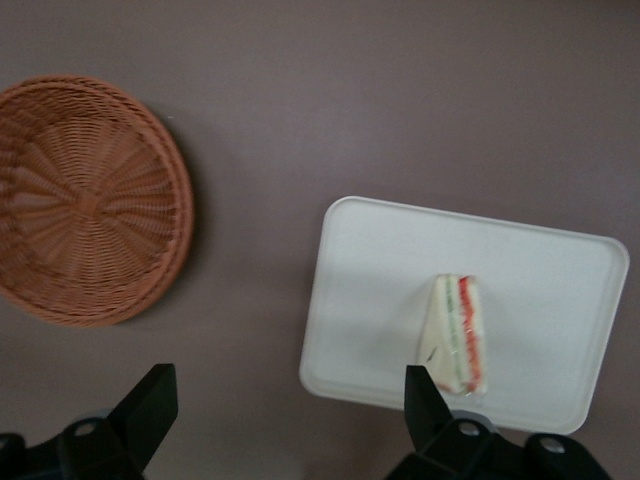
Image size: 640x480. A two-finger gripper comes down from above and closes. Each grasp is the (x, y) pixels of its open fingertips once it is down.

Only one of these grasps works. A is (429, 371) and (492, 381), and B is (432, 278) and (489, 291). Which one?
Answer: A

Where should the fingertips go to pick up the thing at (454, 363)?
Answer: [[427, 370], [496, 372]]

